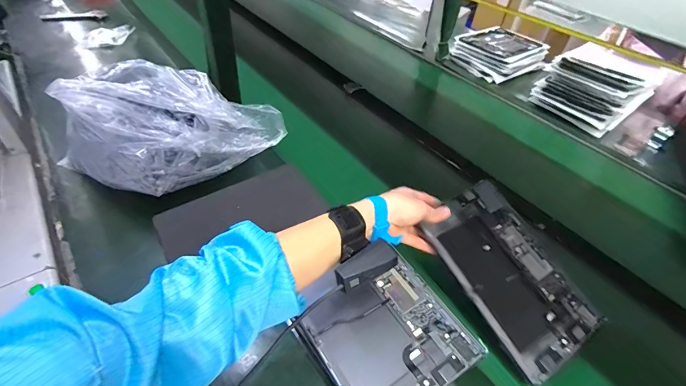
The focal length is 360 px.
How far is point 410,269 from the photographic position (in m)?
0.492

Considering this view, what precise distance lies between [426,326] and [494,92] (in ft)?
2.808

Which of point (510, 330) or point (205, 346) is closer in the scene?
point (205, 346)

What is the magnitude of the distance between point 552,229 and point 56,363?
2.289ft

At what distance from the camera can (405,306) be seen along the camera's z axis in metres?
0.458

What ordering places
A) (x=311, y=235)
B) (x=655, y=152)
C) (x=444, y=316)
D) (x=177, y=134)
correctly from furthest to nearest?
(x=655, y=152), (x=177, y=134), (x=444, y=316), (x=311, y=235)

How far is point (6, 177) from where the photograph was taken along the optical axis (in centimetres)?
66.9

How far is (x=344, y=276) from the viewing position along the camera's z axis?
1.246 ft

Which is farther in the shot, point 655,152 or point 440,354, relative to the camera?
point 655,152

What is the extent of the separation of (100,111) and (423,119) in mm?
1028

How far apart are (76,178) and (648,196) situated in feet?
4.136

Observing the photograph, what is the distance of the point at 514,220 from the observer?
0.555m

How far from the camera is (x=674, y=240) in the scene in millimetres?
840

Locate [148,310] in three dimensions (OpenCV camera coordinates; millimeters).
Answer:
(-147, 89, 270)

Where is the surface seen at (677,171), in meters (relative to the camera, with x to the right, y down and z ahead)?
(0.773, -0.049, 0.824)

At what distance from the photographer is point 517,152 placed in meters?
1.129

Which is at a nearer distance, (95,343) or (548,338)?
(95,343)

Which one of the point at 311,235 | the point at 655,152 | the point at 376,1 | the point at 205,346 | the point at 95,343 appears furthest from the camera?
the point at 376,1

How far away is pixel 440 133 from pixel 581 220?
1.689 feet

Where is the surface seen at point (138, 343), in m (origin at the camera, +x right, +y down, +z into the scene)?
(-0.145, 0.106, 0.252)

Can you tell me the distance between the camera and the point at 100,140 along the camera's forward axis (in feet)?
1.794

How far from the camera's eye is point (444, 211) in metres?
0.496

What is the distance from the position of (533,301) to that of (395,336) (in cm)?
21.1
